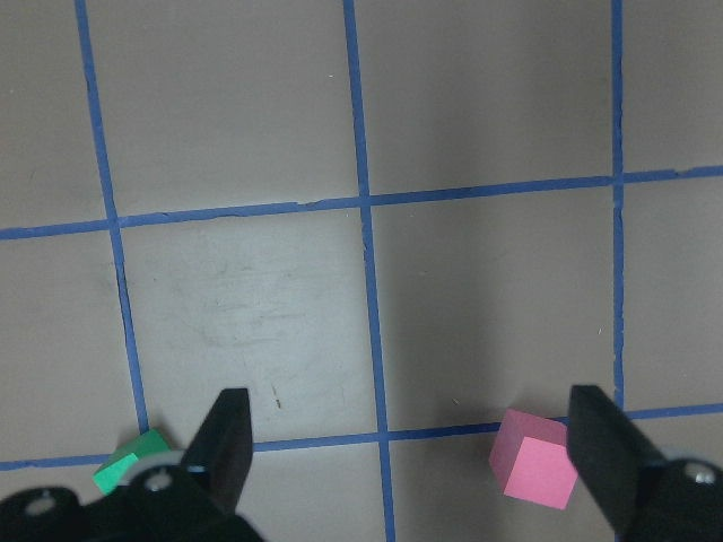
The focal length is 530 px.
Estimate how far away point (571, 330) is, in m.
0.525
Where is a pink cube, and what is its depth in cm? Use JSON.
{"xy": [533, 459], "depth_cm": 48.5}
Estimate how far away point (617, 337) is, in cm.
52.7
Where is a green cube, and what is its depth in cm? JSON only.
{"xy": [128, 461], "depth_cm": 50.2}
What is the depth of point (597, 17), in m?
0.480
